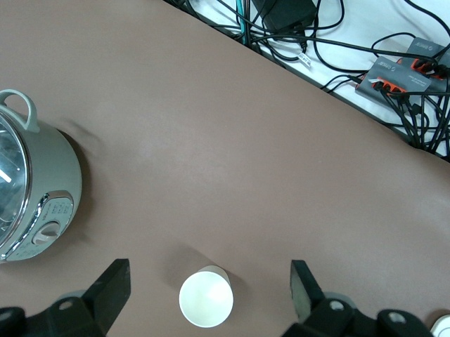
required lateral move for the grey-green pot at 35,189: left
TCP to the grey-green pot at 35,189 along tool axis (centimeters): 21
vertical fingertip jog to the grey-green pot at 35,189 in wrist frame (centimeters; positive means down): -2
